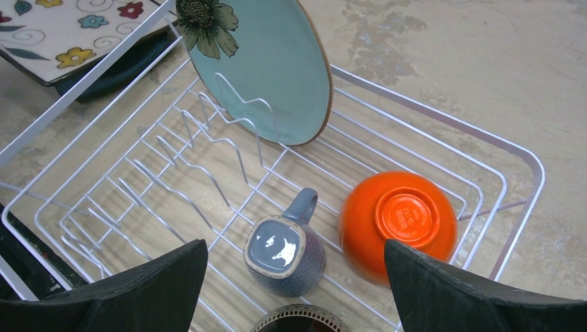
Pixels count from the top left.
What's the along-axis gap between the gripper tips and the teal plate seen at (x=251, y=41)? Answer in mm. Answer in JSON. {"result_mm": 217}
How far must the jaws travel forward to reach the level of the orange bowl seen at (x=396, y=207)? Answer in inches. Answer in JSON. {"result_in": 3.1}
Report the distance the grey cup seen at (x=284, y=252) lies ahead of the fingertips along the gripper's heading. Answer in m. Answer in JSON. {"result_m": 0.034}
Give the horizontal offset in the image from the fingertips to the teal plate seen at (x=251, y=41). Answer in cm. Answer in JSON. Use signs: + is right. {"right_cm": -4.1}
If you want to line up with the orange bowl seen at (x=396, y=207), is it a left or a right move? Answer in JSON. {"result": "right"}
